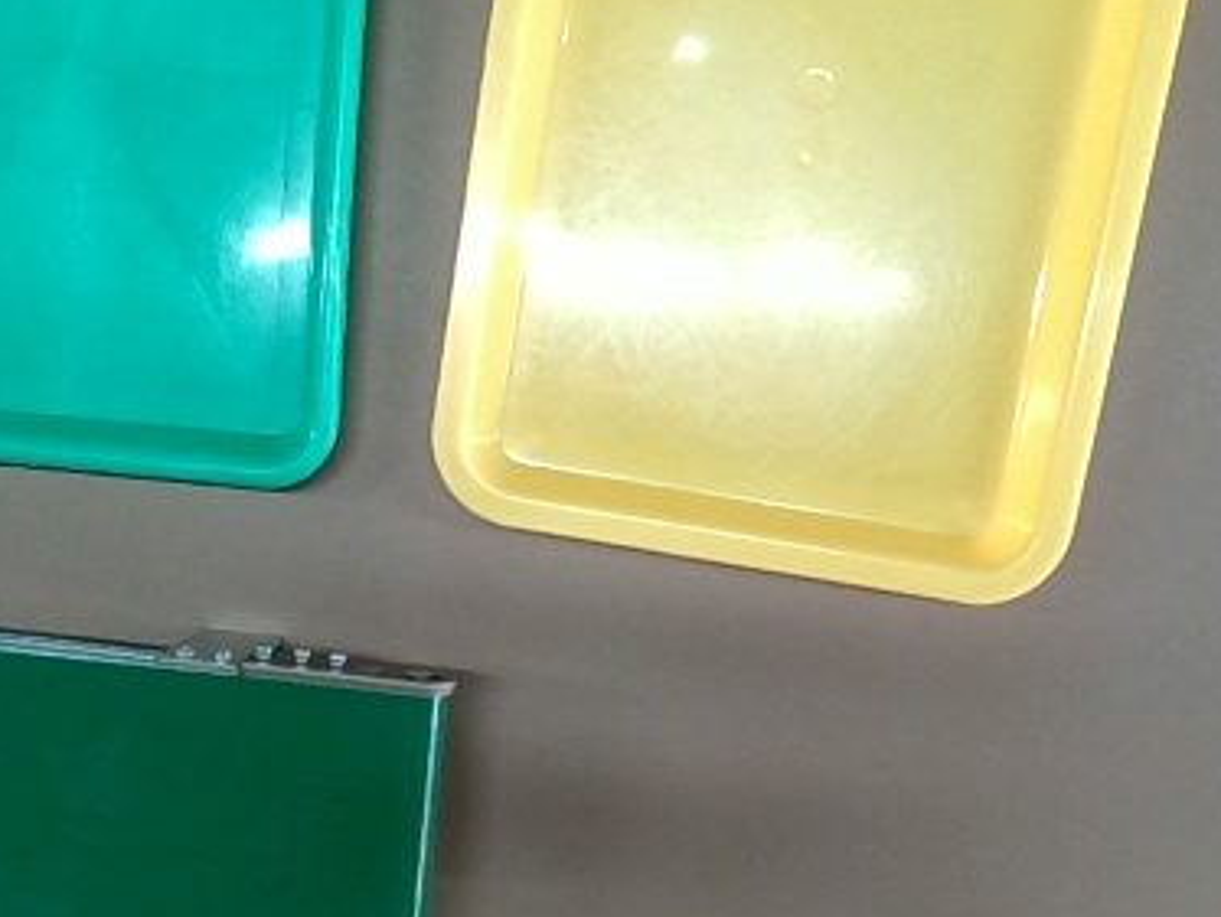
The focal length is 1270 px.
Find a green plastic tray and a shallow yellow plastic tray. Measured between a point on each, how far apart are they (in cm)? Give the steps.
Green plastic tray: at (47, 37), depth ≈ 52.0 cm
Shallow yellow plastic tray: at (830, 60), depth ≈ 51.5 cm
Offset across the image ≈ 32.4 cm
Depth offset = 52.0 − 51.5 = 0.5 cm
Straight-line distance = √(offset across the image² + depth offset²) = √(32.4² + 0.5²) = 32.4 cm
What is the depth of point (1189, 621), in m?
0.547
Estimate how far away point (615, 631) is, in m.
0.553
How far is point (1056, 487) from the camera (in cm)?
51.6
